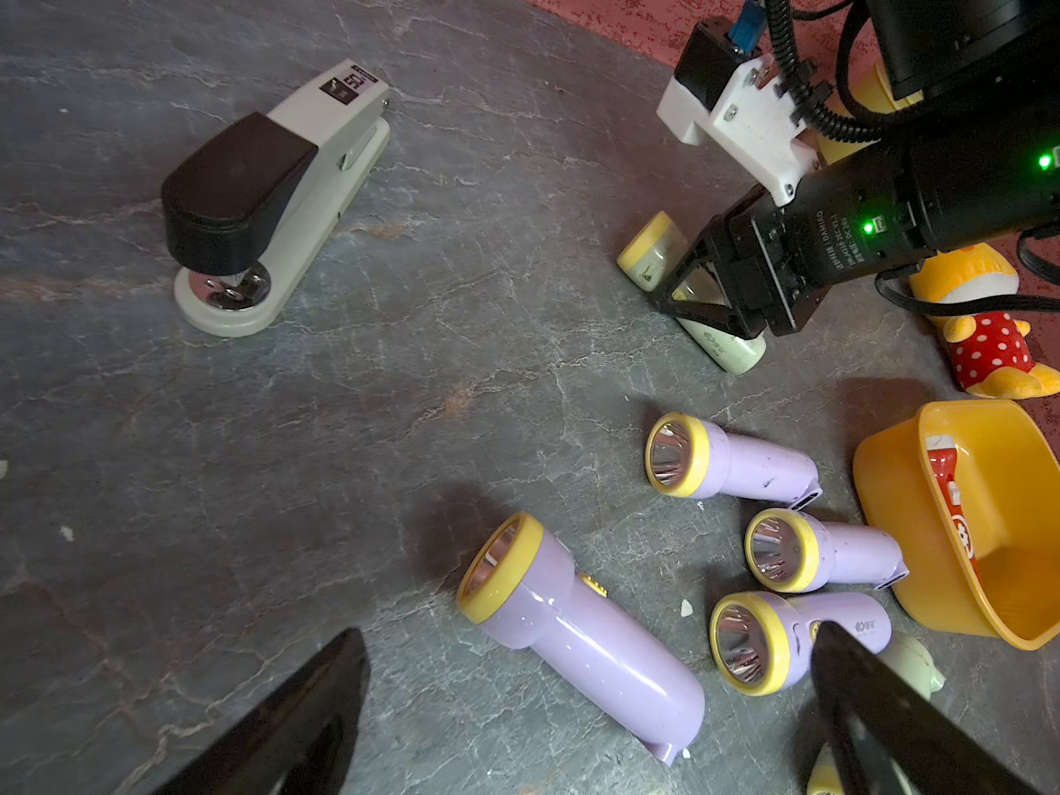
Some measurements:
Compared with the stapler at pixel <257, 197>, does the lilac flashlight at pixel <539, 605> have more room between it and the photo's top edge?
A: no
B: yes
B
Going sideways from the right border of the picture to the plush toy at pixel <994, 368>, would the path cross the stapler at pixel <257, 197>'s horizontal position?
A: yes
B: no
B
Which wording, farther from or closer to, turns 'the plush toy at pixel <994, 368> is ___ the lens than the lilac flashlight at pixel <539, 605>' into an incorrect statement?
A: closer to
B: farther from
A
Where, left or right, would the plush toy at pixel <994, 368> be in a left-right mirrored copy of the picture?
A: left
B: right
A
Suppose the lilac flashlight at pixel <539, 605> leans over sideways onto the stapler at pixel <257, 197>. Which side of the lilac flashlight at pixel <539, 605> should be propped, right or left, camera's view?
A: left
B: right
A
